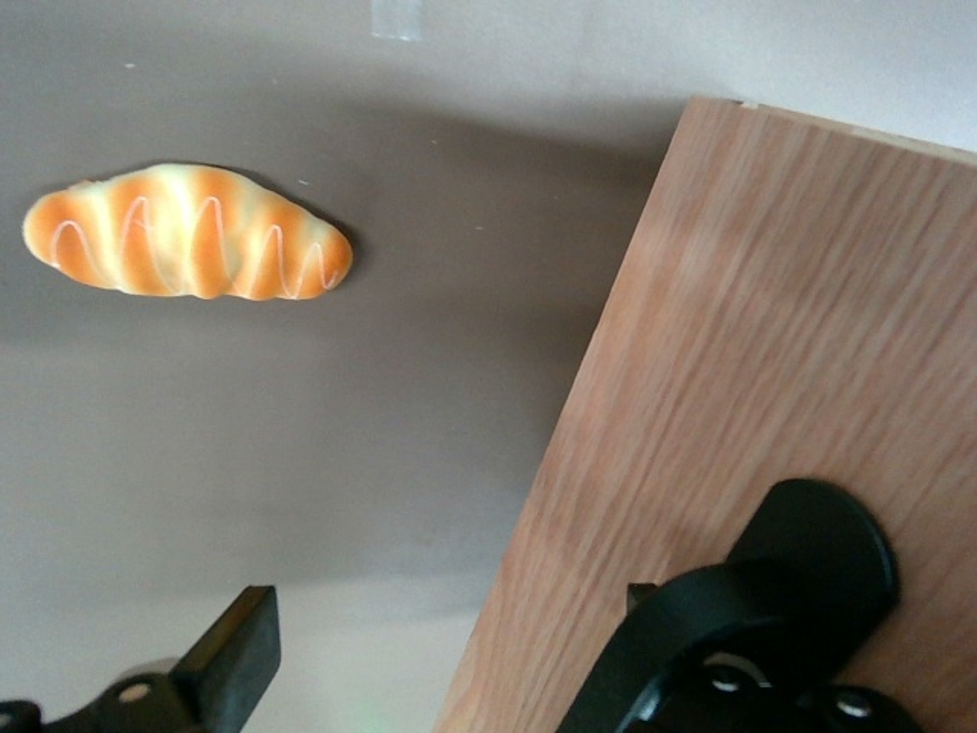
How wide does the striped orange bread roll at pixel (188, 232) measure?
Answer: 5.9 cm
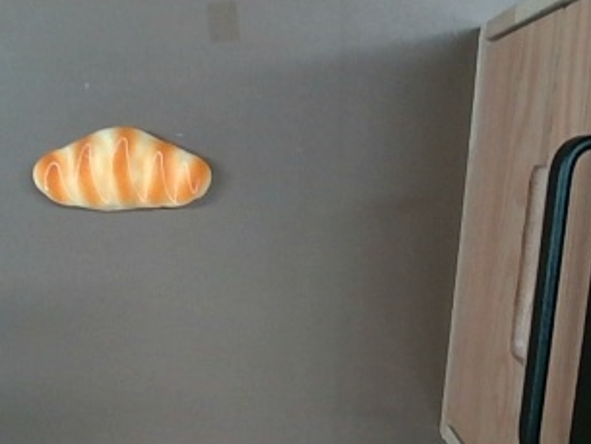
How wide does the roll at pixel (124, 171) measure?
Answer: 6.4 cm
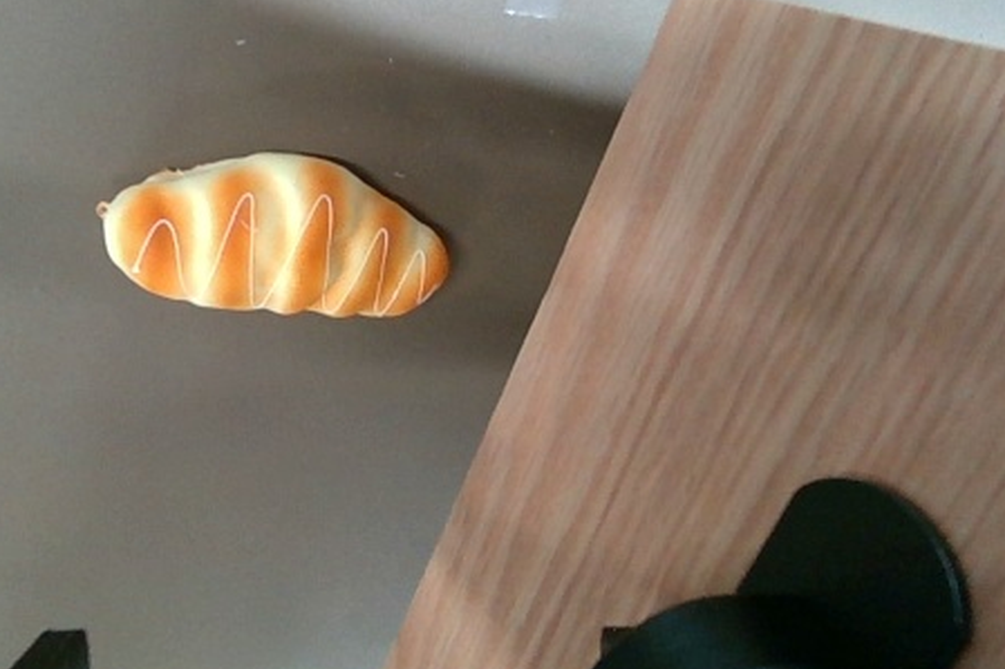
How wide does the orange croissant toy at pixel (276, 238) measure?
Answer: 6.0 cm
